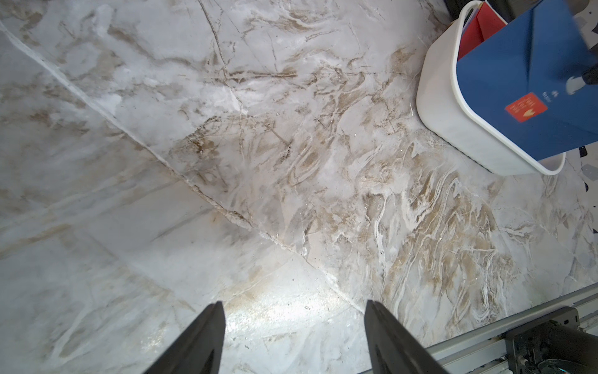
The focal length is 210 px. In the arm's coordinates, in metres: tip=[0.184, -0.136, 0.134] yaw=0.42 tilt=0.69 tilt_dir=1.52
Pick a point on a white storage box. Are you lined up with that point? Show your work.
White storage box: at (447, 116)
Spot straight below the gripper: (251, 263)
Offset right in the image ≈ 0.235 m
Offset up in the image ≈ 0.164 m
Image right, in the arm's axes = (cos(yaw), sin(yaw)) = (cos(0.42), sin(0.42)) = (0.913, 0.408)
Image up, in the arm's axes = (-sin(yaw), cos(yaw)) = (-0.408, 0.913)
Move = offset right · image right + offset up · image up = 0.235 · (0.913, 0.408) + 0.164 · (-0.408, 0.913) = (0.148, 0.246) m
Target = tip + move = (0.184, -0.136) + (0.148, 0.246) = (0.332, 0.110) m
Distance to move = √(0.148² + 0.246²) = 0.287 m
Lined up (within 0.02 m)? 0.287 ≥ 0.02, so no
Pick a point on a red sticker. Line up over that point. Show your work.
Red sticker: at (528, 107)
Spot straight below the gripper: (251, 263)
Offset right in the image ≈ 0.339 m
Offset up in the image ≈ 0.178 m
Image right, in the arm's axes = (cos(yaw), sin(yaw)) = (cos(0.42), sin(0.42)) = (0.913, 0.408)
Image up, in the arm's axes = (-sin(yaw), cos(yaw)) = (-0.408, 0.913)
Move = offset right · image right + offset up · image up = 0.339 · (0.913, 0.408) + 0.178 · (-0.408, 0.913) = (0.237, 0.301) m
Target = tip + move = (0.184, -0.136) + (0.237, 0.301) = (0.421, 0.165) m
Distance to move = √(0.237² + 0.301²) = 0.383 m
Lined up already (within 0.02 m)? 0.383 ≥ 0.02, so no
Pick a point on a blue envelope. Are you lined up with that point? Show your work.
Blue envelope: at (514, 74)
Spot straight below the gripper: (251, 263)
Offset right in the image ≈ 0.299 m
Offset up in the image ≈ 0.206 m
Image right, in the arm's axes = (cos(yaw), sin(yaw)) = (cos(0.42), sin(0.42)) = (0.913, 0.408)
Image up, in the arm's axes = (-sin(yaw), cos(yaw)) = (-0.408, 0.913)
Move = offset right · image right + offset up · image up = 0.299 · (0.913, 0.408) + 0.206 · (-0.408, 0.913) = (0.189, 0.310) m
Target = tip + move = (0.184, -0.136) + (0.189, 0.310) = (0.373, 0.174) m
Distance to move = √(0.189² + 0.310²) = 0.363 m
Lined up (within 0.02 m)? 0.363 ≥ 0.02, so no
